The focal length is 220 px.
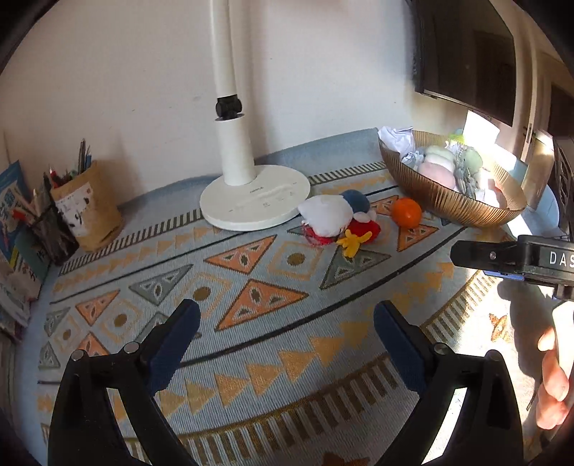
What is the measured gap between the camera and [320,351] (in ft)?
0.50

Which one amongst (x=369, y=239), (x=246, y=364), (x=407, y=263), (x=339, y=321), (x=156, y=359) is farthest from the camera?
(x=369, y=239)

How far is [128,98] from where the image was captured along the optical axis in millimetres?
221

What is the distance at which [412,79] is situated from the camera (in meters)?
0.37

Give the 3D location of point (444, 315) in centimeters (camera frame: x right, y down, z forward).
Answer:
(14.8, 7.1, 15.6)

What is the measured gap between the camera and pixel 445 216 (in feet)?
0.73

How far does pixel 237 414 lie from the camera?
0.12 meters

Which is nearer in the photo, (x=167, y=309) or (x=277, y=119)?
(x=167, y=309)

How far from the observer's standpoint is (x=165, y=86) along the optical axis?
0.24 metres

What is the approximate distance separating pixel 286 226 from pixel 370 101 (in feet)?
1.18

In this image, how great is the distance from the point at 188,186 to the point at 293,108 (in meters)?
0.23

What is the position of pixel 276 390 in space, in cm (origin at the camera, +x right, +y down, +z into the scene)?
(-0.6, 10.8, 13.1)

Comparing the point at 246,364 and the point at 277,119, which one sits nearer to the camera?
the point at 246,364

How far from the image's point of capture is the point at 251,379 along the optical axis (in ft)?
0.45

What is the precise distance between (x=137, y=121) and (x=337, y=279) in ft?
1.19

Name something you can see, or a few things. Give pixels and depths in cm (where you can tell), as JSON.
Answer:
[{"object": "orange", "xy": [406, 212], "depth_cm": 23.1}, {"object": "white desk lamp", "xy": [248, 201], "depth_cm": 28.0}, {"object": "duck plush toy", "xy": [337, 220], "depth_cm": 22.2}, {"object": "gold ribbed bowl", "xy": [448, 199], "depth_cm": 19.0}, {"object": "brown pen holder", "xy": [86, 208]}, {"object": "dark monitor", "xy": [466, 54]}]

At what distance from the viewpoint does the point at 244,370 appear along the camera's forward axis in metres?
0.14

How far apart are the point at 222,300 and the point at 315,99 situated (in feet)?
1.22
